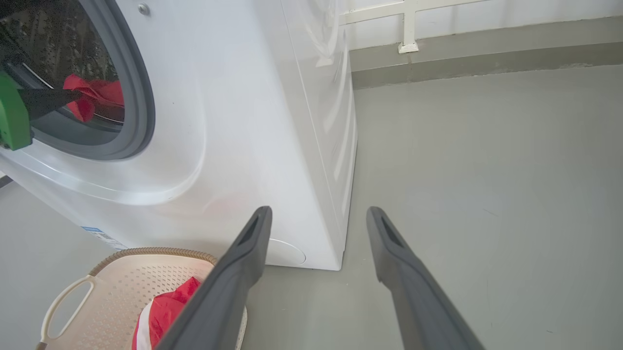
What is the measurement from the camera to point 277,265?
17.88 inches

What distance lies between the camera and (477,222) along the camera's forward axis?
420 millimetres

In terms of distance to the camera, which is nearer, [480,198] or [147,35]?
[147,35]

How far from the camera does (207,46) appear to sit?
0.167 metres

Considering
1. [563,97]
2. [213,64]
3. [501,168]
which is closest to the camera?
[213,64]

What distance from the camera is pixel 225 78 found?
0.182m

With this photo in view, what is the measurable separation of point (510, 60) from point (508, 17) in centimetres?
20.3

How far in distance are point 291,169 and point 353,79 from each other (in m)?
0.667

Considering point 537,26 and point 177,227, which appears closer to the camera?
point 177,227

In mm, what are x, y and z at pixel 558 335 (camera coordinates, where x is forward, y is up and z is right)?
(281, -210, 316)

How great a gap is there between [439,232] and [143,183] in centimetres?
49.5

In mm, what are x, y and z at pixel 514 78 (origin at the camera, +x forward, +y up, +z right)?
(703, 286, 617)

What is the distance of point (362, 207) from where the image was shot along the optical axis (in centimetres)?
50.0

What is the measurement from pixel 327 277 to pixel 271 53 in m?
0.369

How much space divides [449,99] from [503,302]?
56.7 cm

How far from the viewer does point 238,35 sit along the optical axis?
0.157m

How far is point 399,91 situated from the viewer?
0.789 meters

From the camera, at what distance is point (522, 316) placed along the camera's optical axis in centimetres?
30.8

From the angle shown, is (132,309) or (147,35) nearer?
(147,35)

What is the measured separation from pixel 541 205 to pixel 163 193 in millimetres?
634

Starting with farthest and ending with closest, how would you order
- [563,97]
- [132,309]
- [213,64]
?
[563,97], [132,309], [213,64]

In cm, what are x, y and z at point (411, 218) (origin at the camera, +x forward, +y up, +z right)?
(45.7, -9.0, 19.1)

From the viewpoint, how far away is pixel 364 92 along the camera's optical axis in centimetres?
83.8
